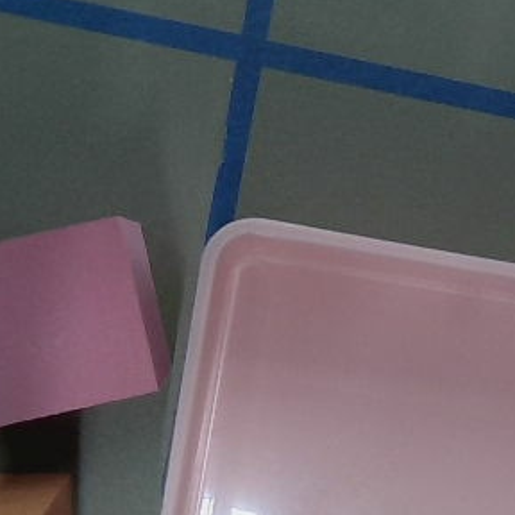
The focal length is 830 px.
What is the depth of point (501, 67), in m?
0.330
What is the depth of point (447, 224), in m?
0.336
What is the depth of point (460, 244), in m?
0.337
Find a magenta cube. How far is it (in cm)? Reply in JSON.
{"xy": [54, 308], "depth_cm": 26.8}
